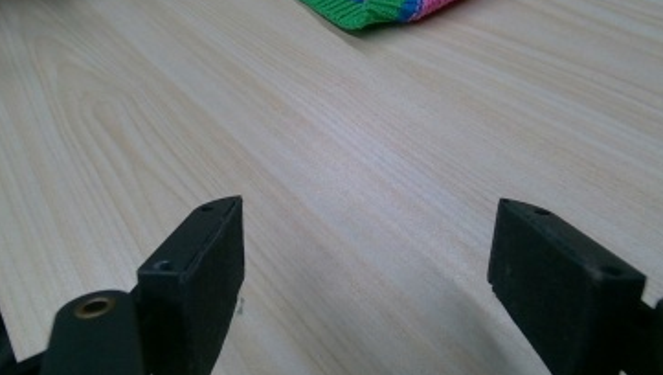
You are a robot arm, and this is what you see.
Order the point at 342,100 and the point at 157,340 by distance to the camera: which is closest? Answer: The point at 157,340.
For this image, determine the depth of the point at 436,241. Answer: 0.130 metres.
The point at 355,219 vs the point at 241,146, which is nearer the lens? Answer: The point at 355,219.
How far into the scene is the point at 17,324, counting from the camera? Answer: 0.139 metres.
